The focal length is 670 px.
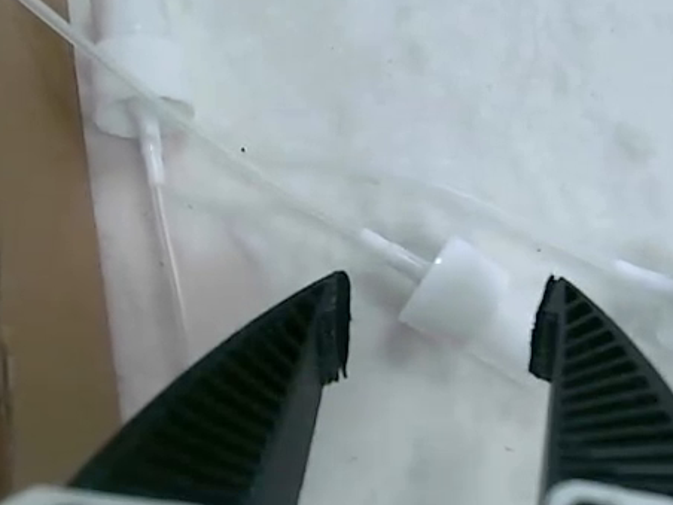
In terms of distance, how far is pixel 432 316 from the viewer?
0.150 m

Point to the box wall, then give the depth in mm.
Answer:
(32, 245), 142 mm

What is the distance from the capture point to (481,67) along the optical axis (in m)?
0.176

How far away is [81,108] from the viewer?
0.184 metres

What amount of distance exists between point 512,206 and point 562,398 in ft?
0.250

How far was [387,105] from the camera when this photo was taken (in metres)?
0.178

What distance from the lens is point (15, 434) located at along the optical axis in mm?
123

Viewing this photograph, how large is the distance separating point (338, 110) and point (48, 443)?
0.102 m

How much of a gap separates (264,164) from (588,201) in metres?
0.085

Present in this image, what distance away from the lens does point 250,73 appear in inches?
7.24

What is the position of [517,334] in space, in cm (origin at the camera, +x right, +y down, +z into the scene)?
(4.4, 2.0, 16.2)

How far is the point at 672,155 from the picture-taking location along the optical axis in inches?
6.52

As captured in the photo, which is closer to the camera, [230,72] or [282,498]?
[282,498]

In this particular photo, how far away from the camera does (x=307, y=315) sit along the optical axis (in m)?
0.128

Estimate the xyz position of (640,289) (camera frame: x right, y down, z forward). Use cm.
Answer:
(7.5, 0.9, 16.0)

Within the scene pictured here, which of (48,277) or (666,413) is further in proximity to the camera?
(48,277)

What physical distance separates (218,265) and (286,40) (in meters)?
0.064

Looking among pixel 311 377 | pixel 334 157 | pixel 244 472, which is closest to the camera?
pixel 244 472
